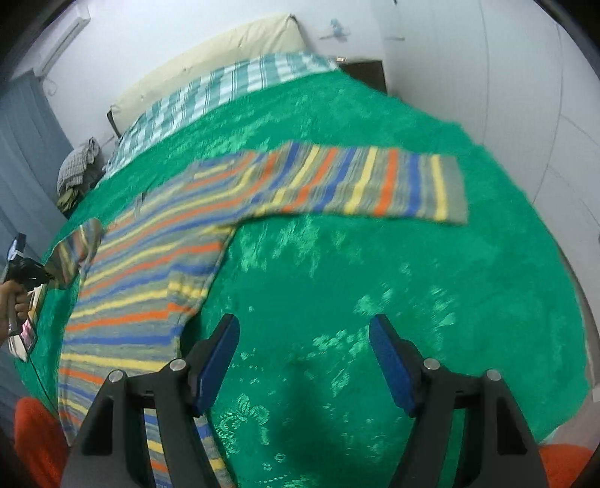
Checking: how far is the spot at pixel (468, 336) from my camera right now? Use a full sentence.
Judging by eye, the spot at pixel (468, 336) is 12.6 cm from the camera.
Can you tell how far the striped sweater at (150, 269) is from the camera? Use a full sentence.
Looking through the camera, the striped sweater at (150, 269) is about 25.9 cm away.
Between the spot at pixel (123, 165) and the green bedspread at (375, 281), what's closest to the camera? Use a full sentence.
Of the two, the spot at pixel (123, 165) and the green bedspread at (375, 281), the one nearest the camera is the green bedspread at (375, 281).
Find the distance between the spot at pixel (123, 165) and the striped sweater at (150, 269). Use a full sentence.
The straight-line distance between the spot at pixel (123, 165) and the striped sweater at (150, 269) is 134.4 cm.
